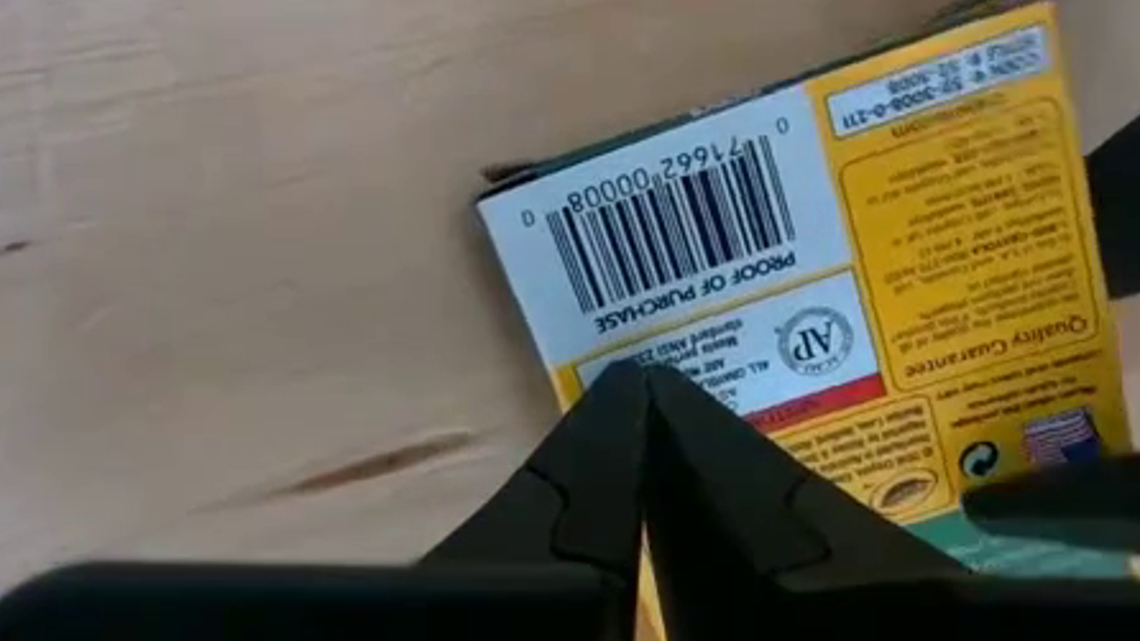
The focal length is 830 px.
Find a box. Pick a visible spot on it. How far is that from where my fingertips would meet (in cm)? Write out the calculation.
Where the fingertips would meet: pixel (634, 400), depth ≈ 11.0 cm
Box: pixel (819, 243), depth ≈ 9.8 cm
Ahead = object depth − fingertip depth = 9.8 − 11.0 = -1.2 cm
Right of the fingertips ≈ 2.1 cm
Down from the fingertips ≈ -2.1 cm
Total distance = √(ahead² + right² + down²) = √((-1.2)² + 2.1² + (-2.1)²) = 3.2 cm
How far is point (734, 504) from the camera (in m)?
0.068
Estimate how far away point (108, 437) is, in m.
0.090
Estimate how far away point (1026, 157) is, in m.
0.097
